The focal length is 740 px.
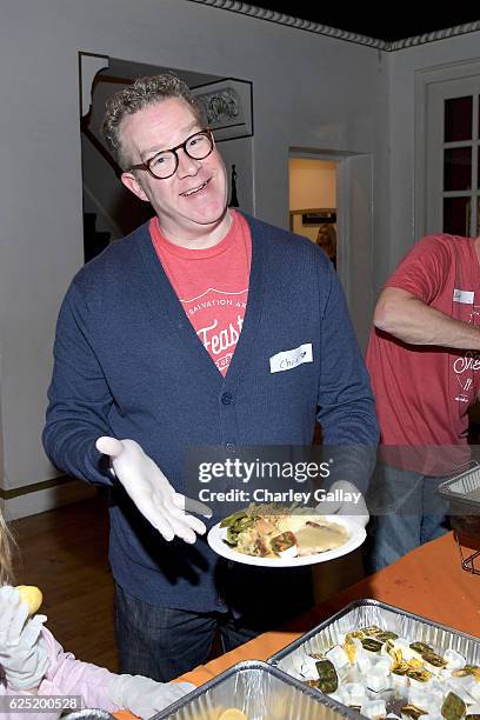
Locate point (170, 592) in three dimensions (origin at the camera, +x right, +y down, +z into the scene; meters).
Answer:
(-0.15, 0.49, 1.56)

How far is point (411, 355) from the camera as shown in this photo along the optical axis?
2139 millimetres

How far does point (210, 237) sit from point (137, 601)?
2.64ft

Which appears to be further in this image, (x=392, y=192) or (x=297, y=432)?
(x=392, y=192)

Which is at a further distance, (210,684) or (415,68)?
(415,68)

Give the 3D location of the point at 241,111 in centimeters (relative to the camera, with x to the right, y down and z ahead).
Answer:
(1, -165, 490)

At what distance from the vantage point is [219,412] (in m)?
1.49

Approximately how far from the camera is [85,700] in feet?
3.60

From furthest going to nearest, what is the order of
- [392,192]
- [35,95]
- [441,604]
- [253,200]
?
[392,192] → [253,200] → [35,95] → [441,604]

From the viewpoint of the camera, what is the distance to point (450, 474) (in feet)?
6.70

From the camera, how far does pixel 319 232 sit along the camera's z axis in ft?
21.4

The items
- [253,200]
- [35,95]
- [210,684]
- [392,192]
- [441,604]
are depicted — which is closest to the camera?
[210,684]

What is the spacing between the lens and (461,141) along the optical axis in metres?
5.53

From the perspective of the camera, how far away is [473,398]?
6.93ft

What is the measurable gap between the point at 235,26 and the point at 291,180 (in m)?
2.38

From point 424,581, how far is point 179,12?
3.93 m

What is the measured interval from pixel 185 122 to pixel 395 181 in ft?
15.8

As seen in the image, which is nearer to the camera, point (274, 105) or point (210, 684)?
point (210, 684)

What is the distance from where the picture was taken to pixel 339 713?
3.18 ft

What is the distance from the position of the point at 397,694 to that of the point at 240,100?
437cm

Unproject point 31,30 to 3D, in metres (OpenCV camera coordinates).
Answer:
(-1.06, -1.67, 3.74)

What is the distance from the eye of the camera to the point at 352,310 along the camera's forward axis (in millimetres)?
6055

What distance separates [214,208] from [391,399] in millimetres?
947
